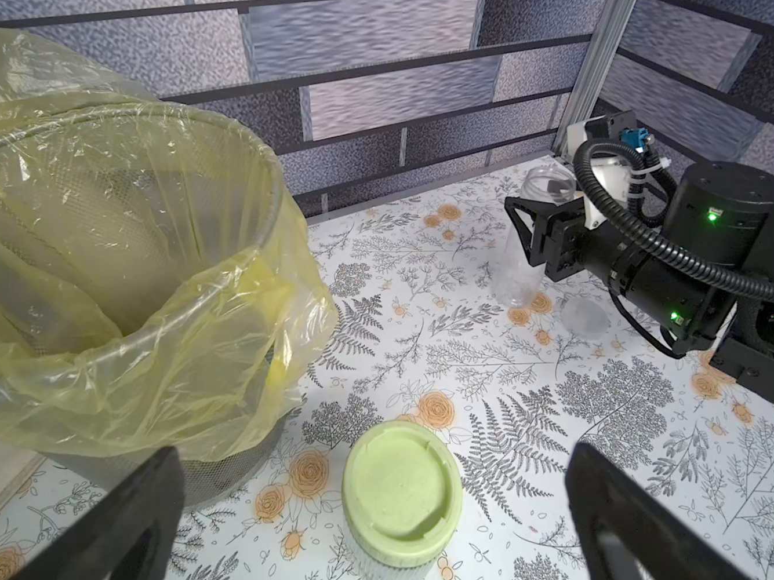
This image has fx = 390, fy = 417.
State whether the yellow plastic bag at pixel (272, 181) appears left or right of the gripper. Left.
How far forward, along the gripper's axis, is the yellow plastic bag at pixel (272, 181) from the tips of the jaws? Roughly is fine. 0.18 m.
